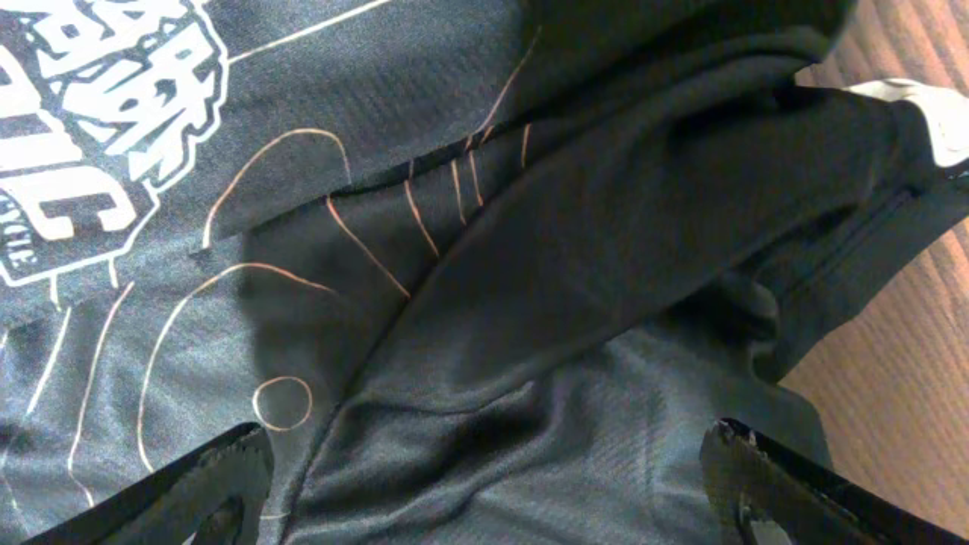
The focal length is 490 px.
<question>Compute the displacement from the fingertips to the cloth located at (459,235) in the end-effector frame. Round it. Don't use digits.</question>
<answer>one centimetre to the left, three centimetres up, two centimetres forward</answer>
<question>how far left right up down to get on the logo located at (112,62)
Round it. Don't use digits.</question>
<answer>seven centimetres to the left, seven centimetres up</answer>
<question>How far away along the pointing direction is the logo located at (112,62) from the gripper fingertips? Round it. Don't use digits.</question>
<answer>three centimetres</answer>
